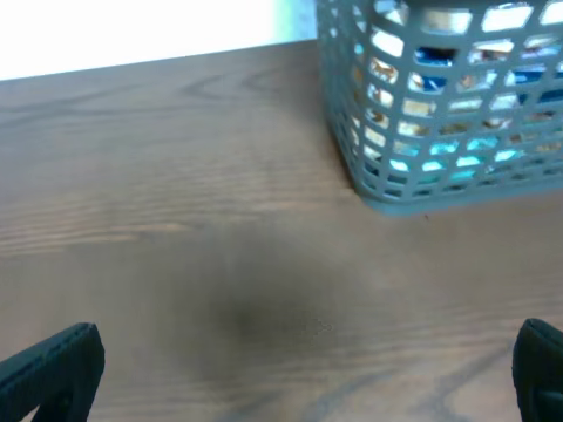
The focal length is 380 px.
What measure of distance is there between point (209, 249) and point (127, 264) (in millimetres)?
86

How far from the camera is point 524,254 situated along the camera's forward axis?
38.8 cm

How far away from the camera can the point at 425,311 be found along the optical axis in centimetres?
35.6

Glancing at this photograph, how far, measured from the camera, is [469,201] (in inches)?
16.78

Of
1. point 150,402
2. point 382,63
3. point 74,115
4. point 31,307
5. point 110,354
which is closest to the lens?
point 382,63

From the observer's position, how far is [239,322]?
0.355m

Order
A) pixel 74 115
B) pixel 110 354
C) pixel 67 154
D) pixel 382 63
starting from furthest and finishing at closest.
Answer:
1. pixel 74 115
2. pixel 67 154
3. pixel 110 354
4. pixel 382 63

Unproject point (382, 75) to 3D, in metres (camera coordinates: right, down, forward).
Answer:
(0.076, -0.101, 0.284)

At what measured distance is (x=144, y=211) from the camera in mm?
436

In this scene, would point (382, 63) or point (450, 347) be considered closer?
point (382, 63)

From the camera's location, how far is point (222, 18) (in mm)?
595

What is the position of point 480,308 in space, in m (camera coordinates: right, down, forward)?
(0.187, 0.092, 0.355)

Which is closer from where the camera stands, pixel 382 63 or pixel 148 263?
pixel 382 63

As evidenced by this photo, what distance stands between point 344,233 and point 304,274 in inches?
2.58

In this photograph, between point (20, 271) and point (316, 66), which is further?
point (316, 66)

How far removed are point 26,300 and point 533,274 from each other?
19.80 inches

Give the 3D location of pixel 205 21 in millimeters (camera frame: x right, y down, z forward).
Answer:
(-119, -297, 594)

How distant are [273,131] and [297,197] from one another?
116mm

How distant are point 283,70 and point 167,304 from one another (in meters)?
0.398

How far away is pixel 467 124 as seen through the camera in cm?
29.9

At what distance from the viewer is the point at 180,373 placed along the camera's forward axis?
33.0 cm

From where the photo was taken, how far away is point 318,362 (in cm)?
33.2

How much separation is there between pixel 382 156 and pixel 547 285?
0.210 m
